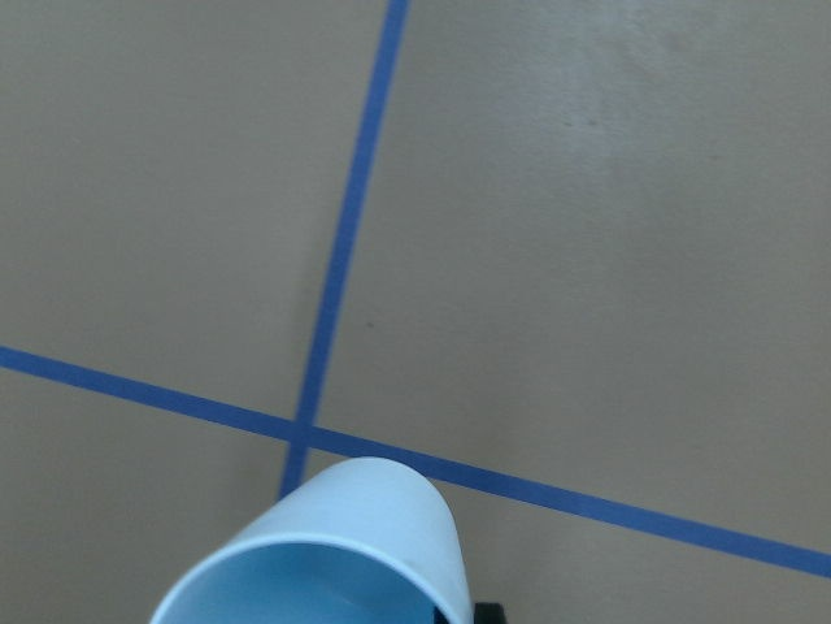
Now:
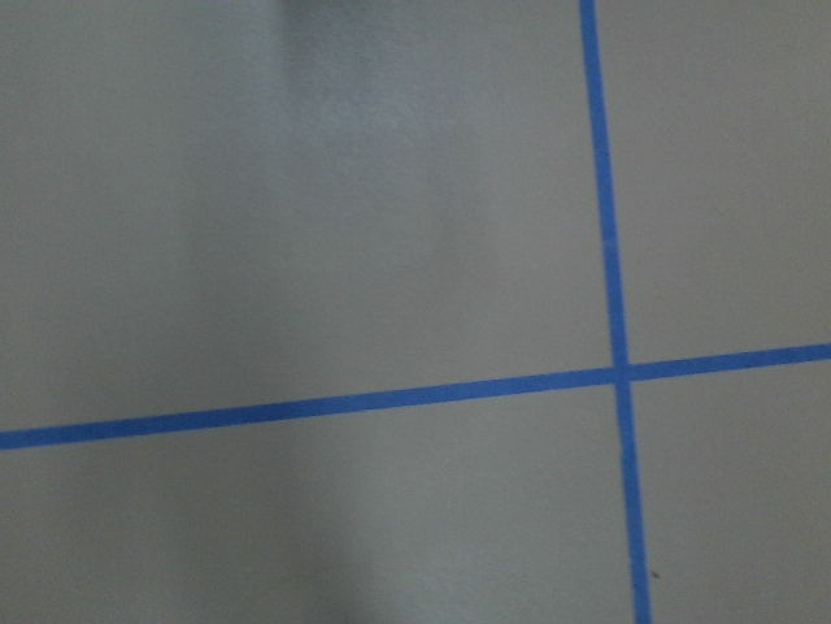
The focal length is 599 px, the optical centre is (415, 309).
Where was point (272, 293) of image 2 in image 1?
[768, 390]
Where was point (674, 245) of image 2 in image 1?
out of view
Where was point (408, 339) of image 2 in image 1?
out of view
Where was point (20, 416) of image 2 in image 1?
[424, 435]
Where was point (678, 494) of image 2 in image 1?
out of view
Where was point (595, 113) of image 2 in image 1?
out of view
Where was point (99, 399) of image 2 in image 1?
[519, 448]
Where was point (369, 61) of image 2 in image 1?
out of view
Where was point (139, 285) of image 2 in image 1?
[607, 327]
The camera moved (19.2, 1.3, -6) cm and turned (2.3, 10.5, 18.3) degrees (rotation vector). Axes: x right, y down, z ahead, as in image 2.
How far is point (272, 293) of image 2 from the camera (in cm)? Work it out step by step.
Match in image 1: (768, 390)
Lens distortion: small
Corrected for the turn = (768, 390) rotated by (-2.3, -10.5, -18.3) degrees = (646, 317)
Parallax in x = 646 - 272 = 374 px
Pixels from centre = 646 - 415 = 231 px
Depth = (focal length * move right - pixels from centre * move ahead) / parallax = (599 * 19.2 - 231 * (-6)) / 374 = (11500.8 - (-1386)) / 374 = 12886.8 / 374 = 34.5 cm
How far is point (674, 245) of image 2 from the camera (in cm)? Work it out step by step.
Match in image 1: out of view, so can't triangulate
Depth by eye: about 36.4 cm
